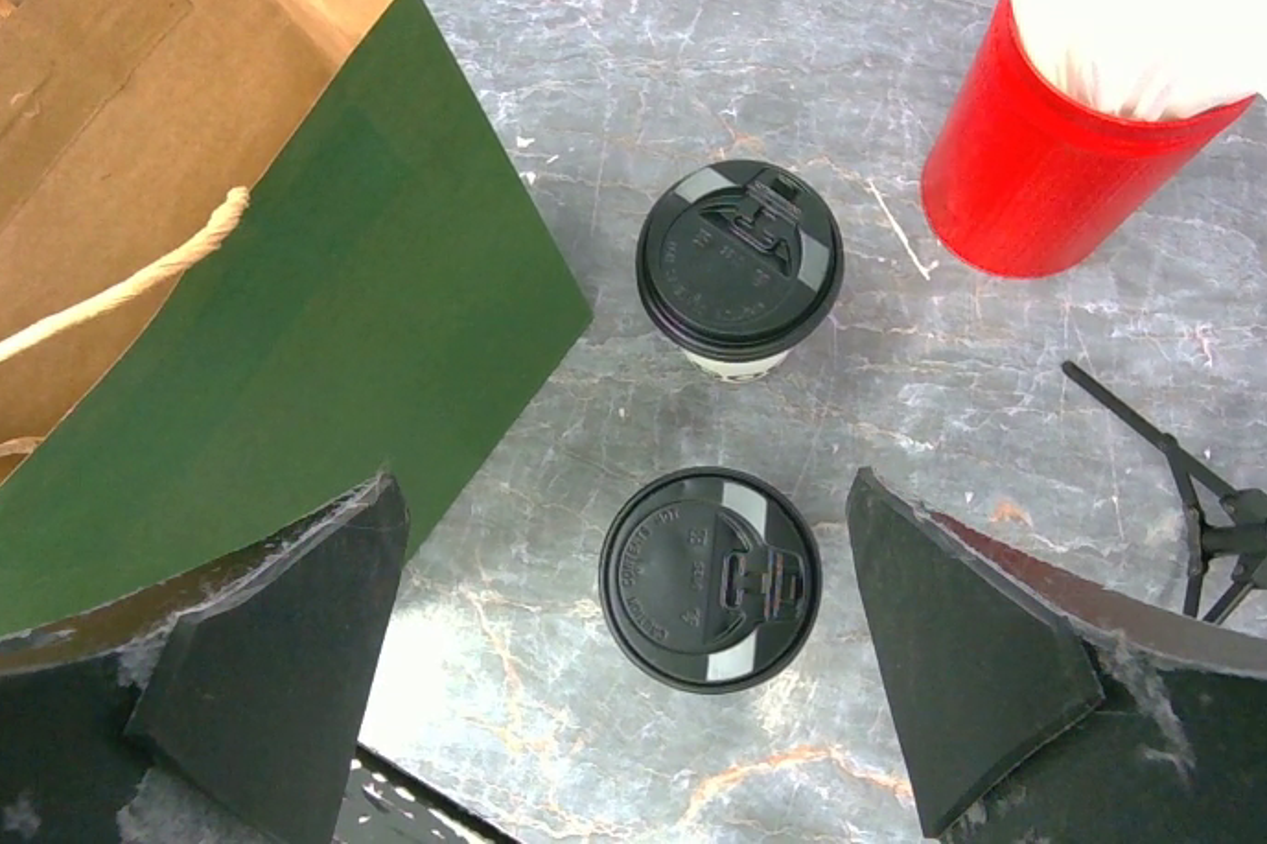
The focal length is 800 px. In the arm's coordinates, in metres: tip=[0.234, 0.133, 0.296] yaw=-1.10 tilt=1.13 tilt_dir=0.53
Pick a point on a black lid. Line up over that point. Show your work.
Black lid: pixel (709, 562)
Where the gripper would land: (683, 550)
Gap right in the image: about 0.011 m
Gap up in the image: about -0.005 m
Image right, in the arm's axes = (cos(yaw), sin(yaw)) = (cos(-1.10), sin(-1.10)) = (0.454, -0.891)
Image up, in the arm's axes = (-sin(yaw), cos(yaw)) = (0.891, 0.454)
Move = gap right * image right + gap up * image up = 0.011 * (0.454, -0.891) + (-0.005) * (0.891, 0.454) = (0.001, -0.012) m
New position = tip + move = (0.234, 0.133) + (0.001, -0.012) = (0.235, 0.121) m
Distance to move = sqrt(0.001^2 + (-0.012)^2) = 0.012 m
Lined up before the move (within 0.02 m)? 0.012 < 0.02, so yes
